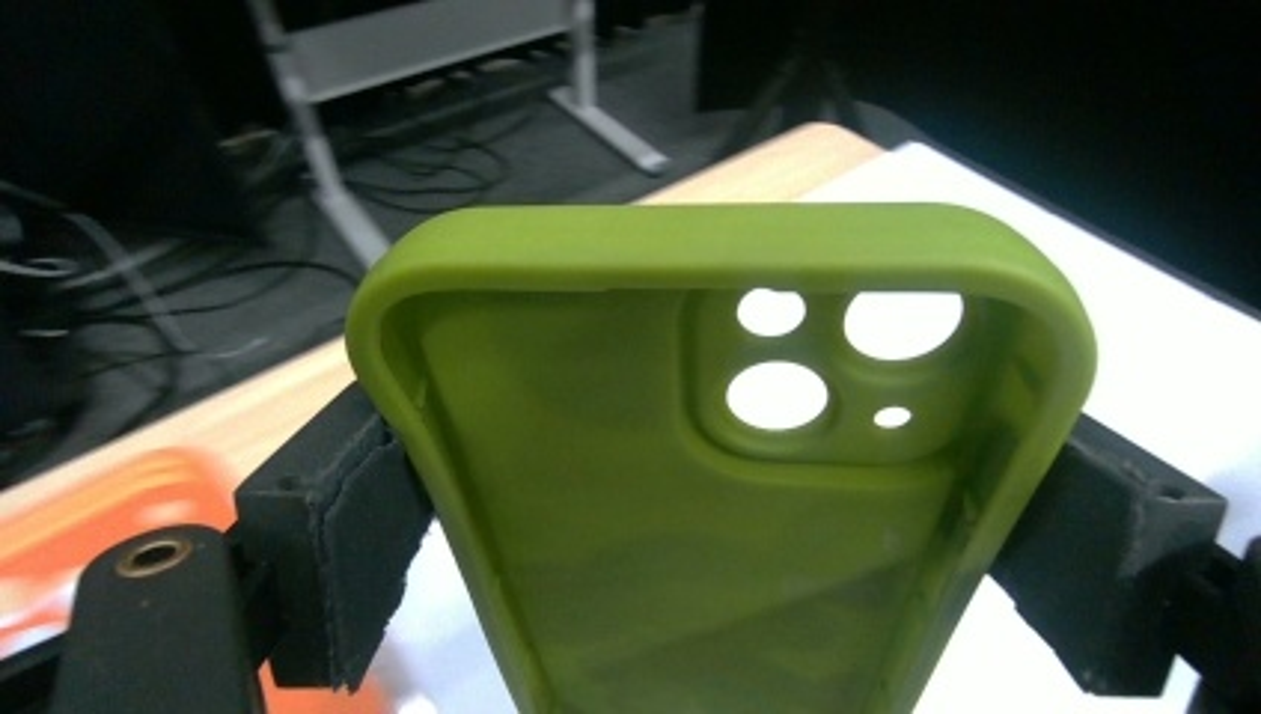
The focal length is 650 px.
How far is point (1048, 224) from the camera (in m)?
0.50
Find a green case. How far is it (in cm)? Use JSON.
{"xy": [721, 563], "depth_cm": 9.4}
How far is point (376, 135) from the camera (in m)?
1.84
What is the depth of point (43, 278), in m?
1.28
